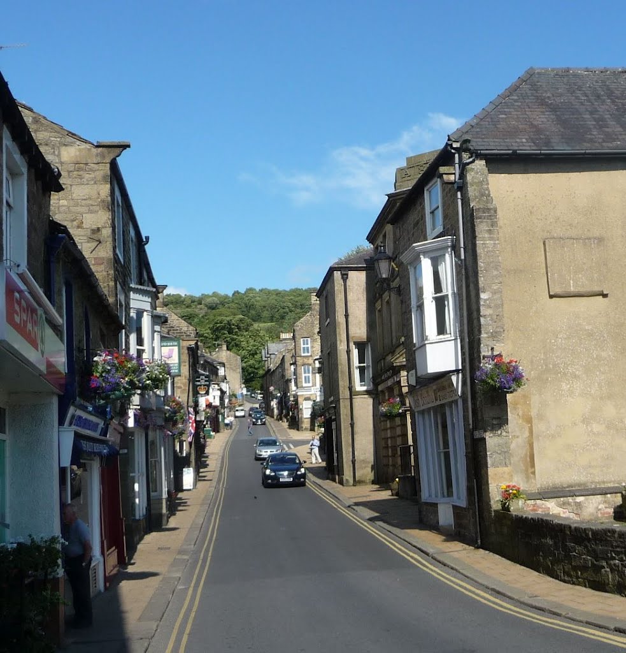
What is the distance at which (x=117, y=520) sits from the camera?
16953mm

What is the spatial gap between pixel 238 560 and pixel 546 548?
22.8ft

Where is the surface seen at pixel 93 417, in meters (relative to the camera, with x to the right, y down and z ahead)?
(-3.80, 1.57, 13.77)

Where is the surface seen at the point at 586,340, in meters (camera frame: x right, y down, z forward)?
(5.77, 0.29, 16.78)

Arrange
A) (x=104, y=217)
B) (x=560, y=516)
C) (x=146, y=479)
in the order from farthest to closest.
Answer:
(x=146, y=479) → (x=104, y=217) → (x=560, y=516)

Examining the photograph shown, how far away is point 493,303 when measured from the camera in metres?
16.5

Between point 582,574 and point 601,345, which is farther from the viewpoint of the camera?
point 601,345

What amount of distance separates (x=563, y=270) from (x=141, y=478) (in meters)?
13.0

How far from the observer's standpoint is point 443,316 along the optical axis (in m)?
18.3

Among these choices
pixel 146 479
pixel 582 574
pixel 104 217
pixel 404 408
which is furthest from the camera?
pixel 404 408

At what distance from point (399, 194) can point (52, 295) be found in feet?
61.1

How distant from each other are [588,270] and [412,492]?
42.0ft

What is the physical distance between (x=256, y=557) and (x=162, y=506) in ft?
26.1

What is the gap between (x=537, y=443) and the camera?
1630 centimetres

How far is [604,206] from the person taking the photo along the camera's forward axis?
1720cm

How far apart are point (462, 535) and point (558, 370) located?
14.0 feet

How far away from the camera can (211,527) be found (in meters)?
23.6

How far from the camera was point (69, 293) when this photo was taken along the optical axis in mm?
13164

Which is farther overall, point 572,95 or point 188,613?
point 572,95

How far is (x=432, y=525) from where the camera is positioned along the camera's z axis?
2020 centimetres

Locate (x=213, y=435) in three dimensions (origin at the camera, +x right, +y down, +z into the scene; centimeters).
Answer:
(-923, 1008, 7350)

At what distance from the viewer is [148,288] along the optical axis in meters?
22.8
